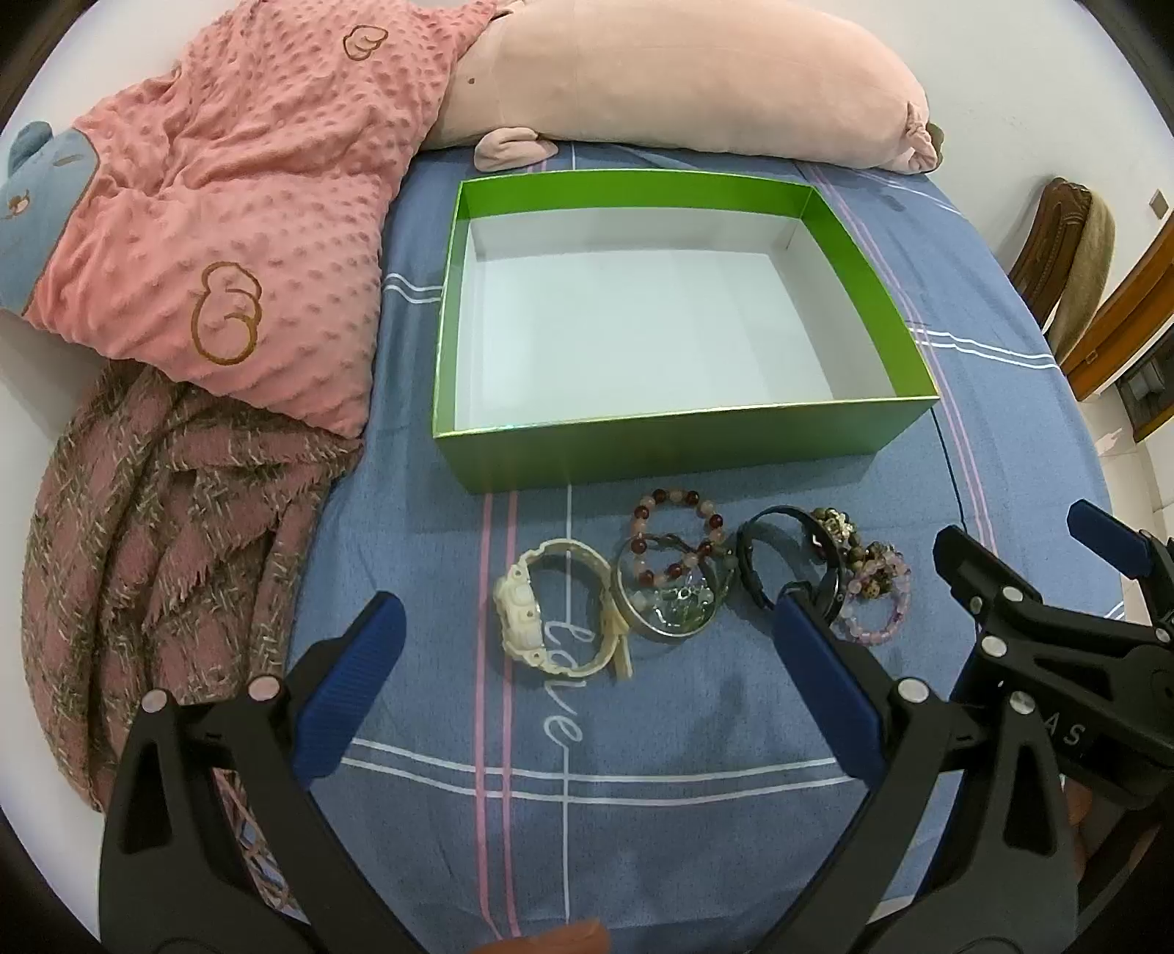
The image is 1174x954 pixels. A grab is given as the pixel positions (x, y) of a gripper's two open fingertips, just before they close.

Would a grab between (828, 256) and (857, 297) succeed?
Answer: No

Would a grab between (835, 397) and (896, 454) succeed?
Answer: Yes

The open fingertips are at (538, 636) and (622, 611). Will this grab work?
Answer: No

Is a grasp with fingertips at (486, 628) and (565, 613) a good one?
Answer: Yes

